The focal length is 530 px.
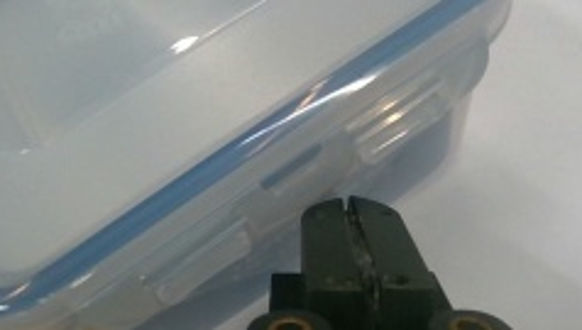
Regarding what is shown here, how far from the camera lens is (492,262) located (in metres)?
0.140

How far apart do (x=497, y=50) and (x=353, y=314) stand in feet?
0.409

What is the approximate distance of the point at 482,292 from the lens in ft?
0.447

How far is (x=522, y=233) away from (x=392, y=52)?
0.237ft

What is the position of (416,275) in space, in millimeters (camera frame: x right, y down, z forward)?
(19, 17, 81)

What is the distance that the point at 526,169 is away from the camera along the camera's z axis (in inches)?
5.91

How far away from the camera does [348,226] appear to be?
0.334ft

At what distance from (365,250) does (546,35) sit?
0.392 ft

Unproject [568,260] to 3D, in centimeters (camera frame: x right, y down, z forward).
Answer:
(7.3, 2.5, 13.6)

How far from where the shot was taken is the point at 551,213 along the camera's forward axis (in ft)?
0.468

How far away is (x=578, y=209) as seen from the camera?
142 millimetres

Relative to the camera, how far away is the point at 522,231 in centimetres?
14.2

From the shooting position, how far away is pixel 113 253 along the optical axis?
3.49 inches

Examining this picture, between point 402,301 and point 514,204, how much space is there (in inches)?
3.30

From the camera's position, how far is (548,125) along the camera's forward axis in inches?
6.12

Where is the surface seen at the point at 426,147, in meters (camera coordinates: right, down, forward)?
(0.041, -0.005, 0.160)

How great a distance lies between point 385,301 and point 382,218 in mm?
29
